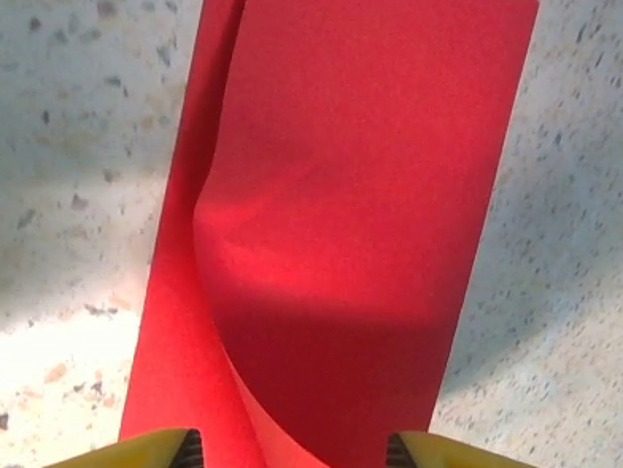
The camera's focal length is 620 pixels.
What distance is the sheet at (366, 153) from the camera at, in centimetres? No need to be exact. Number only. 14
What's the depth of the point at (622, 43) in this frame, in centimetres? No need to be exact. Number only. 20
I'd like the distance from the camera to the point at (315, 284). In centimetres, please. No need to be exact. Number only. 15
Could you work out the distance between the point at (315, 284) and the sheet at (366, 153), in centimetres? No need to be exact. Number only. 3
